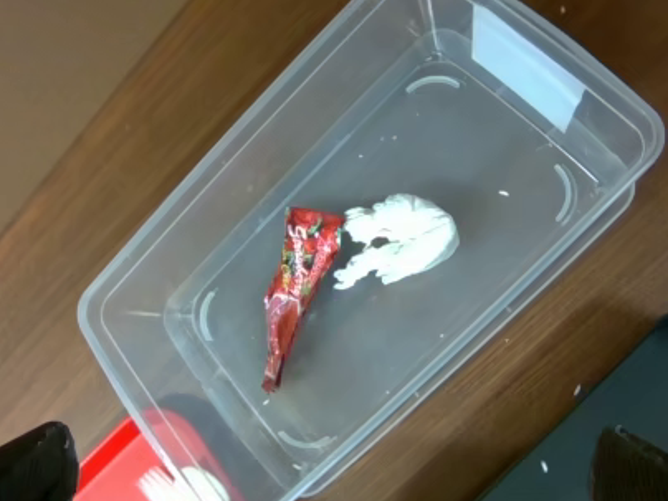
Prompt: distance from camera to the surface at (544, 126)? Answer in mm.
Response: 359 millimeters.

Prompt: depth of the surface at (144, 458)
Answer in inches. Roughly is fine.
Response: 17 inches.

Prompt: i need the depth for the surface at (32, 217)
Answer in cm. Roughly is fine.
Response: 51 centimeters.

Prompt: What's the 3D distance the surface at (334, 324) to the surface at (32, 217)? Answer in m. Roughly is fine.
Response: 0.32 meters.

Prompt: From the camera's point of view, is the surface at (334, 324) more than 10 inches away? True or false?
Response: True.

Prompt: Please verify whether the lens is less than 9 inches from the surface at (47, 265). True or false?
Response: False.

